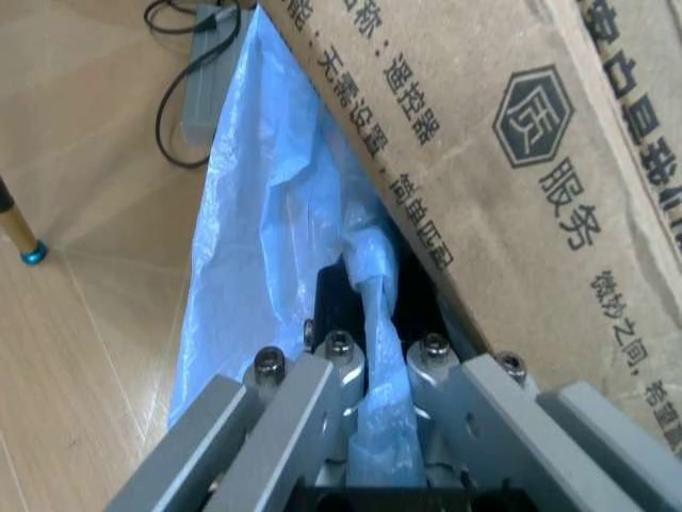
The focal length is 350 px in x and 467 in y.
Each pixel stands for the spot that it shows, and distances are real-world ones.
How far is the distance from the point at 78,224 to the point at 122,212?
0.218 feet

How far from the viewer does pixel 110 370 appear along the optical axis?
504mm

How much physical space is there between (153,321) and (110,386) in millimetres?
88

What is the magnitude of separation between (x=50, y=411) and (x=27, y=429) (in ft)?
0.09

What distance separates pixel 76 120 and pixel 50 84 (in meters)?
0.08

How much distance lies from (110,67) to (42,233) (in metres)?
0.28

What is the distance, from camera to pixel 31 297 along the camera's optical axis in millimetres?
522

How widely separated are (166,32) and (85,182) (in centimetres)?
30.0

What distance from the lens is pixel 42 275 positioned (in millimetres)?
535

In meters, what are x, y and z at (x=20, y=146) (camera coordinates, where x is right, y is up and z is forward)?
(-0.550, 0.145, 0.599)

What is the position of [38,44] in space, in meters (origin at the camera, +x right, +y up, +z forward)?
(-0.582, 0.313, 0.674)

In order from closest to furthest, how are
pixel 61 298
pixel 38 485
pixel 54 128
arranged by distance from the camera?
pixel 38 485 → pixel 61 298 → pixel 54 128

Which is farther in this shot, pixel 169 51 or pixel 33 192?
pixel 169 51

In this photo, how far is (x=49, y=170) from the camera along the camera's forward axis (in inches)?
23.34

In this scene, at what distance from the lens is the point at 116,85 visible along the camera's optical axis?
0.67 metres

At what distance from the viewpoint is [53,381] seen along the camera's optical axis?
48.9cm

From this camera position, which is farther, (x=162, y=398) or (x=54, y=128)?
(x=54, y=128)

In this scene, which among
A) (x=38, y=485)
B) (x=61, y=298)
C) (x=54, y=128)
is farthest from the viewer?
(x=54, y=128)

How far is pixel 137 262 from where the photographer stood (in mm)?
562

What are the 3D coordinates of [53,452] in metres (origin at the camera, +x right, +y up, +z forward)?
(-0.380, -0.196, 0.461)

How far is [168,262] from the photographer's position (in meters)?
0.57

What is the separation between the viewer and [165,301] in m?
0.55

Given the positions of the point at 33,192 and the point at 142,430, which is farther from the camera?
the point at 33,192
